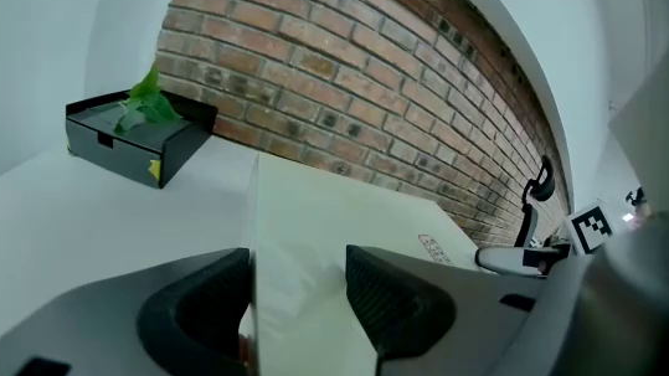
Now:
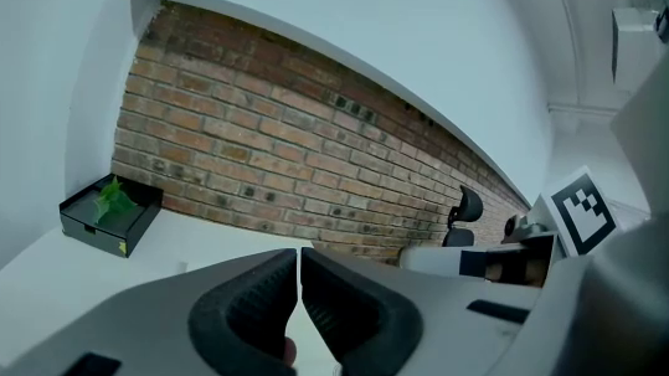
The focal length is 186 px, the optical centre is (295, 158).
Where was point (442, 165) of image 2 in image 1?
[522, 132]
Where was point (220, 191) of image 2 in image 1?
[292, 116]
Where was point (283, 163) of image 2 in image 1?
[376, 87]
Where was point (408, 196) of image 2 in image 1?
[490, 159]
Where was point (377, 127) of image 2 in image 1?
[476, 66]
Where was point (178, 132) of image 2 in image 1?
[244, 32]
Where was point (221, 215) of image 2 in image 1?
[288, 148]
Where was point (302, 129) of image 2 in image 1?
[402, 48]
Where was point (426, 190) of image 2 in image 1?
[505, 156]
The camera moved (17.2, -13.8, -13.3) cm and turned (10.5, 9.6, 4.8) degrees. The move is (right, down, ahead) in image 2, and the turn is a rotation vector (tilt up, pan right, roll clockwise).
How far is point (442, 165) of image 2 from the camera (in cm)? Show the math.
Same point in image 1: (522, 132)
Lens distortion: too large to triangulate
Depth ≈ 92.1 cm
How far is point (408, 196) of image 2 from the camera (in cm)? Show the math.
Same point in image 1: (490, 159)
Lens distortion: too large to triangulate
Depth ≈ 88.3 cm
